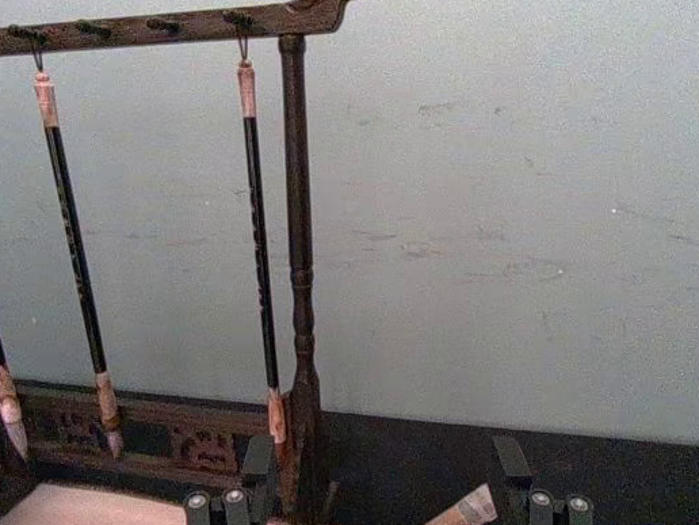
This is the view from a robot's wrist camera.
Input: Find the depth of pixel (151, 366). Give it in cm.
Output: 58.1 cm from the camera.
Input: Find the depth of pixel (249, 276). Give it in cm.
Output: 51.6 cm from the camera.
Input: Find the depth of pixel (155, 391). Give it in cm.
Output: 58.9 cm from the camera.
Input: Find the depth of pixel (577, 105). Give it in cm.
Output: 40.2 cm from the camera.
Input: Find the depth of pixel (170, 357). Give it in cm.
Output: 57.1 cm from the camera.
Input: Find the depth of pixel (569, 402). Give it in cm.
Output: 47.5 cm from the camera.
